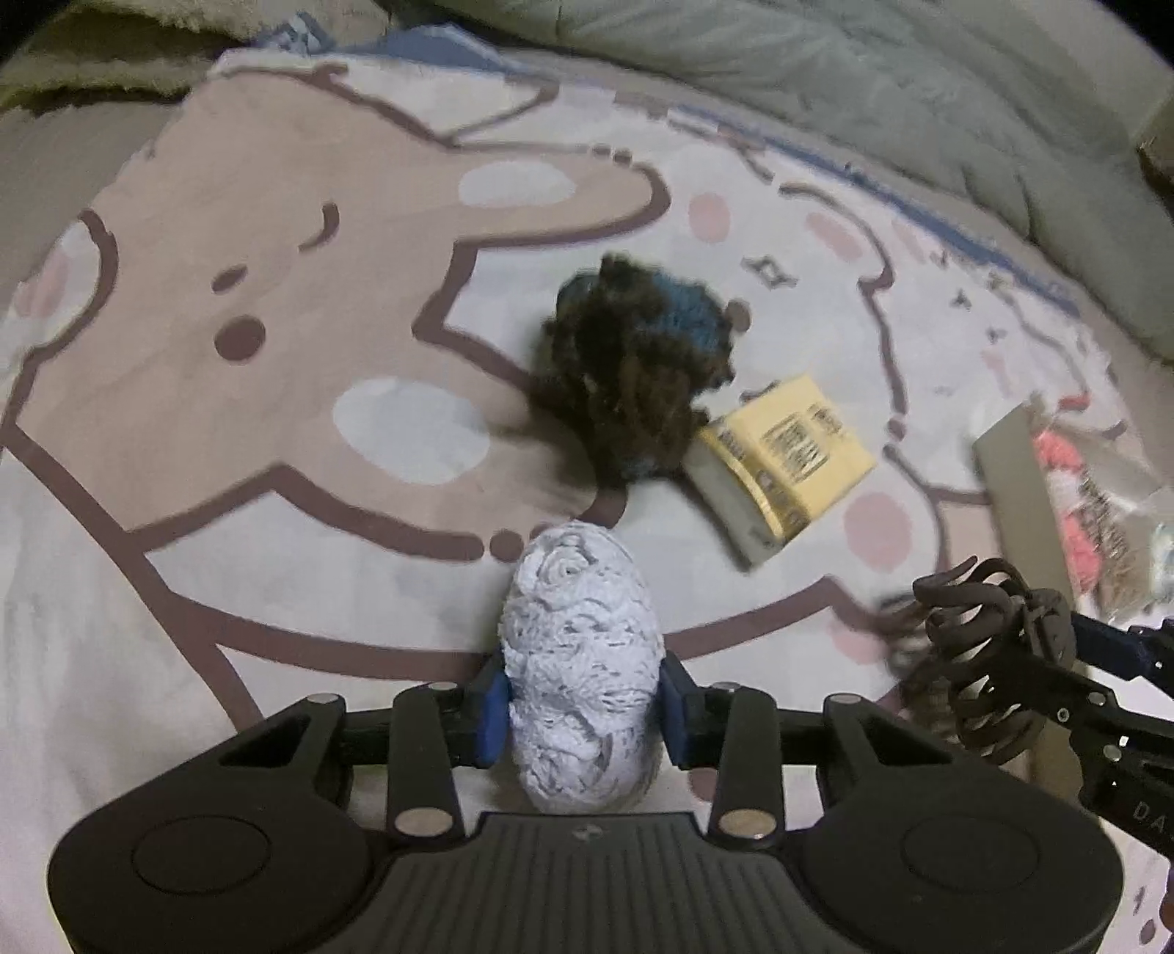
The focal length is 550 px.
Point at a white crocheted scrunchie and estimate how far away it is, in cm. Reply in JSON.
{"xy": [580, 634], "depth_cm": 12.6}
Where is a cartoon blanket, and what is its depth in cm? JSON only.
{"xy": [279, 461], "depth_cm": 17.8}
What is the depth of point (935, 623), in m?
0.19
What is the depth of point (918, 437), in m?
0.27
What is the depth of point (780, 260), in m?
0.28
